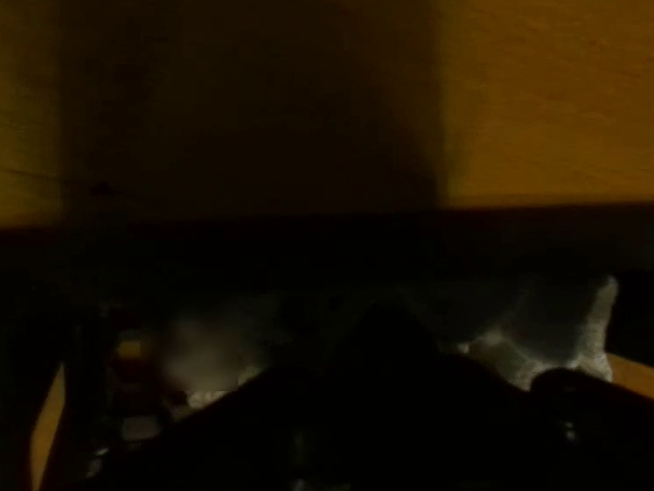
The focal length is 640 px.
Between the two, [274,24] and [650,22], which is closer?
[274,24]

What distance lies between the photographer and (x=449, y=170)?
23.7cm

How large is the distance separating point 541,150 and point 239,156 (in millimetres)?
114

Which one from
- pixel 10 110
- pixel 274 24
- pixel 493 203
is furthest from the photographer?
pixel 493 203

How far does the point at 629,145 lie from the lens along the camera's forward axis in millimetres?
258

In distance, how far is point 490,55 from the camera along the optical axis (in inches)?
9.37

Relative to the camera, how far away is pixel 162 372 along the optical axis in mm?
207

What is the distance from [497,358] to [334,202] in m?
0.081

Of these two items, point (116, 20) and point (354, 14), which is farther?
point (354, 14)

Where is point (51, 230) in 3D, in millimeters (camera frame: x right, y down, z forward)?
(-88, -5, 198)

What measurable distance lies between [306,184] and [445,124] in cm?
5.6

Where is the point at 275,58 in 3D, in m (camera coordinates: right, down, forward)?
(-0.017, -0.063, 0.215)

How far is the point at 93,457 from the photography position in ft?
0.638

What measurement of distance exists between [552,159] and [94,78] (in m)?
0.166

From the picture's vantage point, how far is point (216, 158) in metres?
0.212

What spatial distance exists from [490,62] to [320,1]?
0.066 meters

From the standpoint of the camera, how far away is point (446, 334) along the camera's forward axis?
0.225m

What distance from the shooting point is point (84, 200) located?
0.657 ft

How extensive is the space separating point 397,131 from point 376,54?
0.027 m

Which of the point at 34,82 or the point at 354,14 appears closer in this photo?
the point at 34,82

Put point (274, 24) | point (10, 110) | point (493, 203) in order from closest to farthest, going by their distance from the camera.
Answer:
point (10, 110)
point (274, 24)
point (493, 203)

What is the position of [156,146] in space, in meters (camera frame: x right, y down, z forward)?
(-0.056, -0.032, 0.206)

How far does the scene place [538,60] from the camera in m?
0.243
